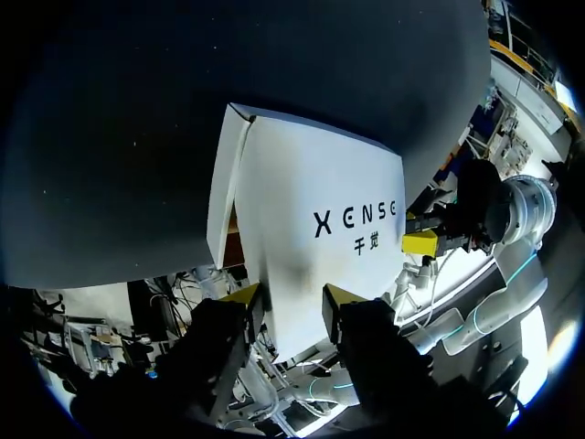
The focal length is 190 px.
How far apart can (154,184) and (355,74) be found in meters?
0.191

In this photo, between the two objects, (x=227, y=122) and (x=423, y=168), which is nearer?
(x=227, y=122)

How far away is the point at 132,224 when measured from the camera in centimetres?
12.8

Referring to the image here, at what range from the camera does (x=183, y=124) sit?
0.102 meters

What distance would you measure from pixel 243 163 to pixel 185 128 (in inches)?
2.22

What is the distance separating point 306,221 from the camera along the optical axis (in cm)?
10.6

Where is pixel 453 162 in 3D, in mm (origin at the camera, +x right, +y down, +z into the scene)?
(3427, -1128, 2975)

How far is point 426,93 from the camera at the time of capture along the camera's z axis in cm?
19.1

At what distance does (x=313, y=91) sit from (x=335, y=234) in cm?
11.2

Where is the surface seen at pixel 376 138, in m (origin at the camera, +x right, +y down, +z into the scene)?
(0.105, -0.098, 0.218)

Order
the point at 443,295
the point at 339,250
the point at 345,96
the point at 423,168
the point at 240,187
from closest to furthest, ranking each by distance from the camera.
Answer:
the point at 240,187 < the point at 339,250 < the point at 345,96 < the point at 423,168 < the point at 443,295

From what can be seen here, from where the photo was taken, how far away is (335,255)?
125 mm

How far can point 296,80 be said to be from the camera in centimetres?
11.8

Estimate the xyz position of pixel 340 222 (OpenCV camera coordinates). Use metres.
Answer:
(0.031, 0.005, 0.126)

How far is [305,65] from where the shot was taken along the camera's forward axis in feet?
0.362

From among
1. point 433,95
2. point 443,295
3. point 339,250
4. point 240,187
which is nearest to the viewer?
point 240,187

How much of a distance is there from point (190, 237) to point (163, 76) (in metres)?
0.156

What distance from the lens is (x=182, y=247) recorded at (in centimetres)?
18.6

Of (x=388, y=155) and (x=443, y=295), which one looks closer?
(x=388, y=155)

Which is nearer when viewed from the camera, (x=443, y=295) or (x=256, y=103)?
(x=256, y=103)

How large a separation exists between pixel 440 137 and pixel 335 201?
0.412 metres

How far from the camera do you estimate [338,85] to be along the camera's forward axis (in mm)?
136

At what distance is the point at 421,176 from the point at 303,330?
0.509 m
